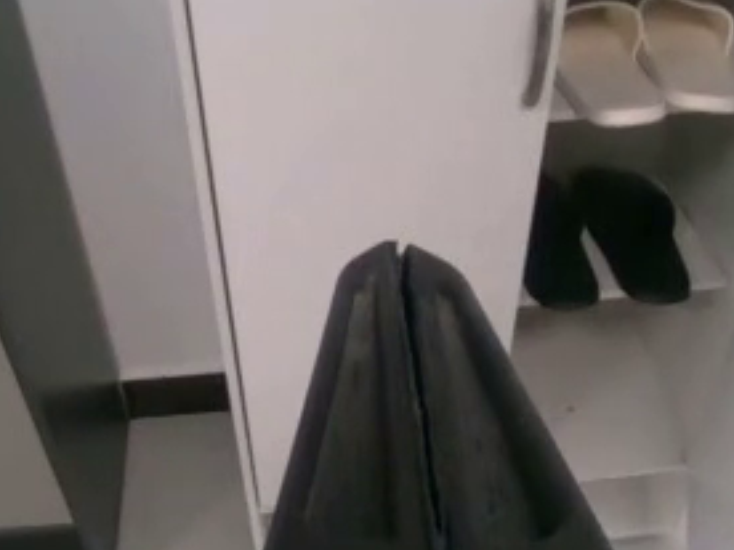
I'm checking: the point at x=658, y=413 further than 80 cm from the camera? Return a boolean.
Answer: true
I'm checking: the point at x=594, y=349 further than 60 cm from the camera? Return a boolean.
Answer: true
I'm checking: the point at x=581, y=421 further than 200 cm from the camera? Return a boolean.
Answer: false
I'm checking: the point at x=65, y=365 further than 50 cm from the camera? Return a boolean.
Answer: true
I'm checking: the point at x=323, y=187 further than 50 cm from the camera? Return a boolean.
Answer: true
